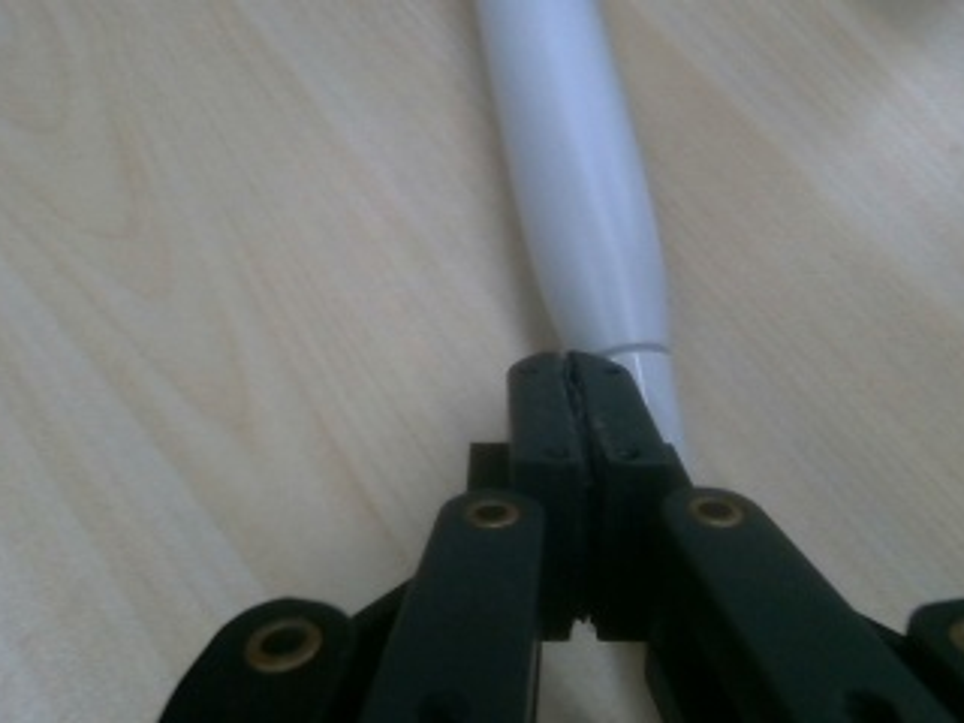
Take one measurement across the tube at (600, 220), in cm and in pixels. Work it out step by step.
Physical span ≈ 2.3 cm
Endpoints: (526, 238), (652, 209)
Apparent span = √((652 − 526)² + (238 − 209)²) = 129 px
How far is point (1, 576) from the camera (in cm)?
10.6
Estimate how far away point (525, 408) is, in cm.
8.6
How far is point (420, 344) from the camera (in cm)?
12.7
